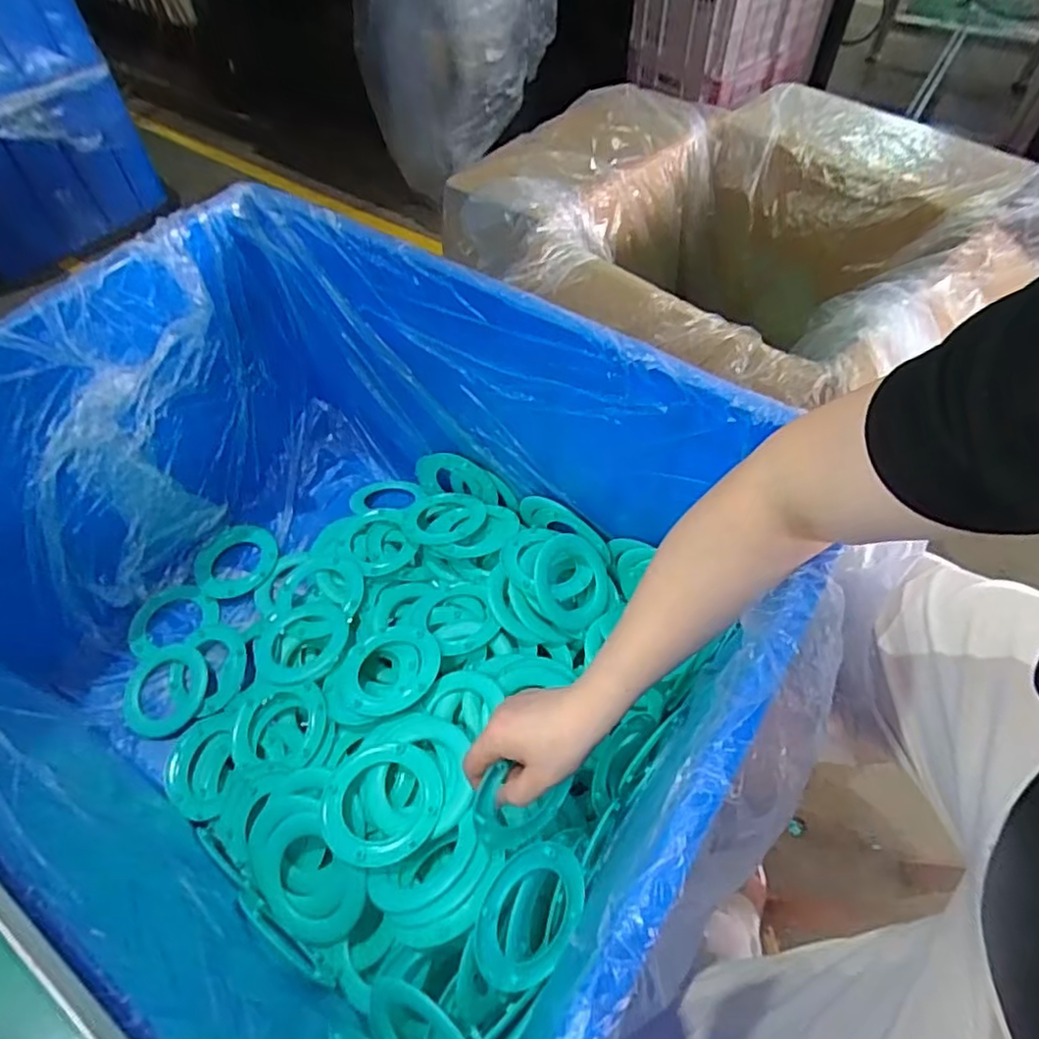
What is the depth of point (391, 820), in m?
0.57
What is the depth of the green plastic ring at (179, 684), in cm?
74.0
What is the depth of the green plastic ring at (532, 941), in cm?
49.8
